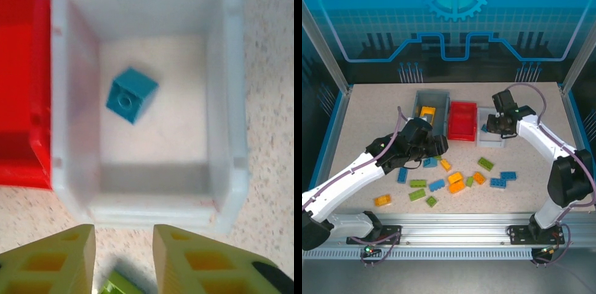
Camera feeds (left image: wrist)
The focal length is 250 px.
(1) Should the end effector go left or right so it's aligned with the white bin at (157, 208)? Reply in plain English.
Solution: Measured against the claw, the white bin at (157, 208) lies right.
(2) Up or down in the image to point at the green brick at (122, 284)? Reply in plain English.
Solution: Judging by the wrist camera, the tool tip reaches alignment with the green brick at (122, 284) by moving down.
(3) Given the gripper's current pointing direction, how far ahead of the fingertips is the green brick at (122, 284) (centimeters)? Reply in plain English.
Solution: The gripper's remaining advance to be level with the green brick at (122, 284) is 7.2 cm.
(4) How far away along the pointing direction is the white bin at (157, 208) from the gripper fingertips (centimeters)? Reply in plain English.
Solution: In the pointing direction, the distance still to close between the jaws and the white bin at (157, 208) is 7.6 cm.
